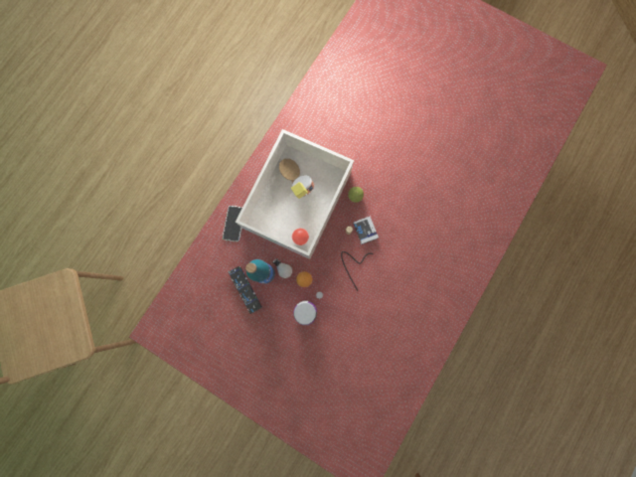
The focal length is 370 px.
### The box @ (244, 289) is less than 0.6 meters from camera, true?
No.

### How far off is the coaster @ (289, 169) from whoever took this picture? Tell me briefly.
About 1.49 meters from the camera.

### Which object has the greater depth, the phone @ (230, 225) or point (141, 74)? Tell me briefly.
Probably point (141, 74).

